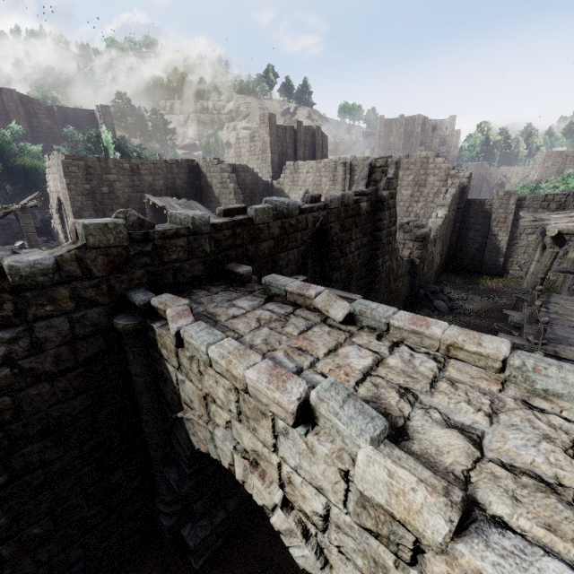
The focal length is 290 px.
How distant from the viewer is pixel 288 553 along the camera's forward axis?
545 centimetres

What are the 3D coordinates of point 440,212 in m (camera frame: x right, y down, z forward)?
(10.68, -5.20, 19.92)

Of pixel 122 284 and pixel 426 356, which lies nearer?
pixel 426 356

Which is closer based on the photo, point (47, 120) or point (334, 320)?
point (334, 320)

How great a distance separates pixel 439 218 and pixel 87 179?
79.8 feet

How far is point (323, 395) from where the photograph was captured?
7.03 feet

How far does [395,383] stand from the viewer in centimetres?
268

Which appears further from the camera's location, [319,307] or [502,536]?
[319,307]

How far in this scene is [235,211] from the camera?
6109 mm

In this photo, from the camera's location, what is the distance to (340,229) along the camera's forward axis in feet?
29.2

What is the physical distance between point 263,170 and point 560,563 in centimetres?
3562

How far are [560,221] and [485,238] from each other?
1266cm

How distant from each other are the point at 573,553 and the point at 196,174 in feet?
93.6

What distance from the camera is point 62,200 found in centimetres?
2131

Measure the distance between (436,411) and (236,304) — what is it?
9.78 ft

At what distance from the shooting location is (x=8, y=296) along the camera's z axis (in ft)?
11.0

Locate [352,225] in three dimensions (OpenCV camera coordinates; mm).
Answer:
(2193, -2044, 9547)

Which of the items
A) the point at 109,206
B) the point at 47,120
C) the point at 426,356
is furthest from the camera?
the point at 47,120

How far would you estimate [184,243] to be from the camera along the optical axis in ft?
15.9

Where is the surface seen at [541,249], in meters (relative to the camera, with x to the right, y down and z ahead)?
(11.33, -1.66, 12.79)

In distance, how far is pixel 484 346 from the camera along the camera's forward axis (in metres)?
2.77

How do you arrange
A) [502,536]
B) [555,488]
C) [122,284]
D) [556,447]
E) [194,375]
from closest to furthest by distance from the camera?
[502,536] → [555,488] → [556,447] → [194,375] → [122,284]

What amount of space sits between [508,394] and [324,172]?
94.5 feet
